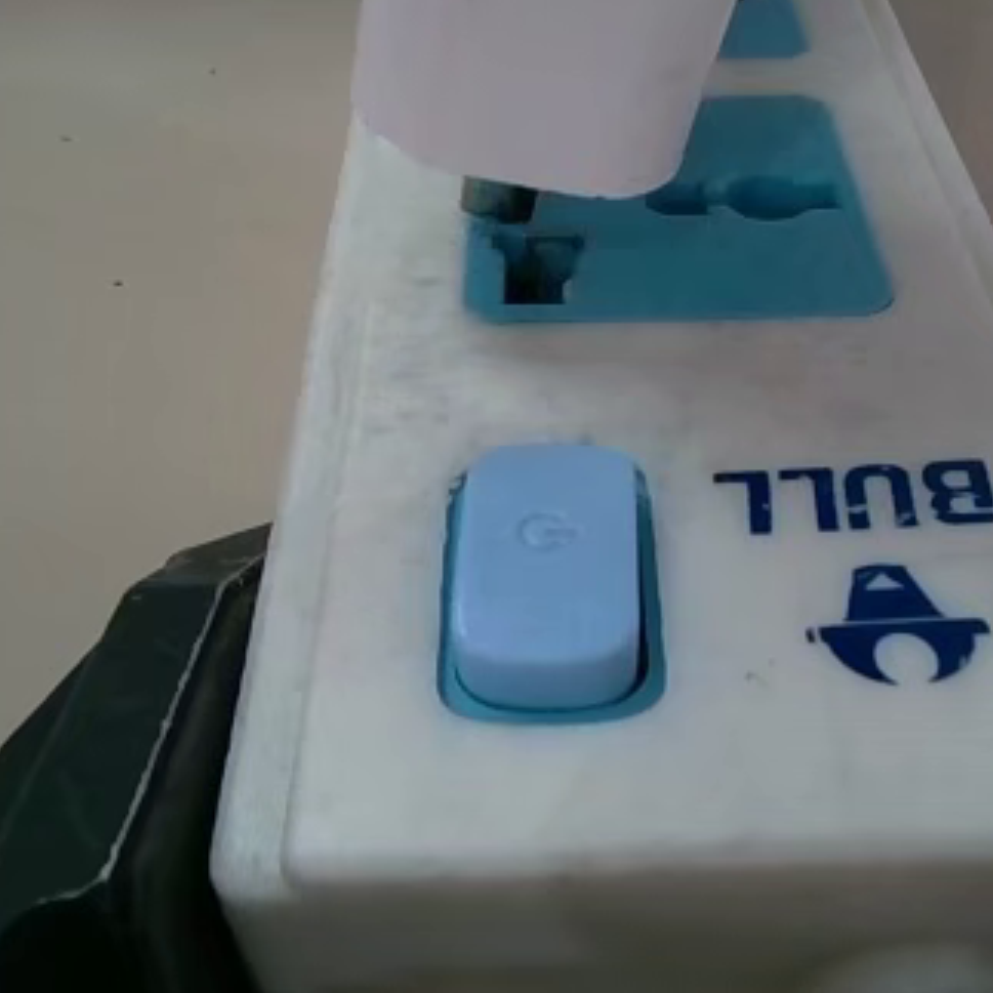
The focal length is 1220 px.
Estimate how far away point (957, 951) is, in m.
0.065
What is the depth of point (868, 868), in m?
0.060
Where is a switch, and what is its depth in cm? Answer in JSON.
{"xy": [542, 579], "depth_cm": 6.8}
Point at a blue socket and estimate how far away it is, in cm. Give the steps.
Location: (674, 247)
Edges: (465, 207), (862, 207)
Size in the image = 862 − 465 = 397 px
Actual size ≈ 3.2 cm
Depth = focal length × actual size / size in the image = 1220 × 3.2 / 397 = 9.8 cm
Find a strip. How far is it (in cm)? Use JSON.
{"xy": [690, 508], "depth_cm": 7.5}
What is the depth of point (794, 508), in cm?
7.5
